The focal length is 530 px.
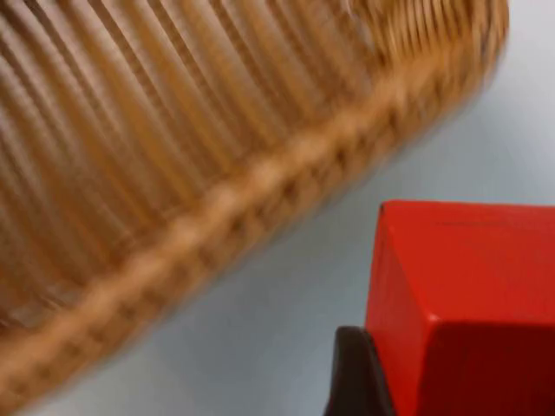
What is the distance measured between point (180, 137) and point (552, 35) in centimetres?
24.9

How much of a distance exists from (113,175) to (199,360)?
12.7 centimetres

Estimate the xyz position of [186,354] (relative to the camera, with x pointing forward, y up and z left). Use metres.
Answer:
(0.336, -0.084, 0.057)

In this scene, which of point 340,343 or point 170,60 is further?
point 170,60

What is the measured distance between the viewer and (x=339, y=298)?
34.0 cm

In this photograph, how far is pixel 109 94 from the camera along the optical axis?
12.29 inches

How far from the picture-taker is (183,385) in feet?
1.102

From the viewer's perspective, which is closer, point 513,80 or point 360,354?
point 360,354

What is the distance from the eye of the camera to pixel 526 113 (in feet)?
1.136

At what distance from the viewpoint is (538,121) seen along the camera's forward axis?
1.137 ft

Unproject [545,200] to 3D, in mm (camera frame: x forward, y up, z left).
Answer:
(346, 15, -175)

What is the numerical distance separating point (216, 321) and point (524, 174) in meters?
0.221

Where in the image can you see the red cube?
(469, 295)

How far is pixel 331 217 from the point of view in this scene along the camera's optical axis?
0.341 m

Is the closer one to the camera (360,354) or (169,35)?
(360,354)

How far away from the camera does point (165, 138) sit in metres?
0.314

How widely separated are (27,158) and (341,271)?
201mm

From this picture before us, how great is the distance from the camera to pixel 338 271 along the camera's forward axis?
0.341m
